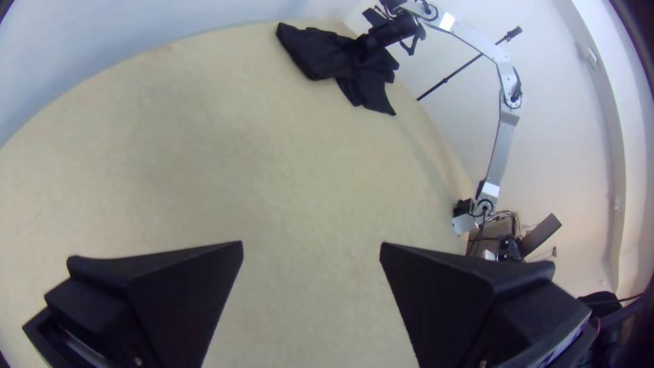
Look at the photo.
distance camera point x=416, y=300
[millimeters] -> 72
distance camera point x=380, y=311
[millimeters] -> 312
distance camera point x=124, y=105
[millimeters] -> 219
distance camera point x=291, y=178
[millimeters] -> 316
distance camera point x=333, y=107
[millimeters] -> 421
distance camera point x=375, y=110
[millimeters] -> 496
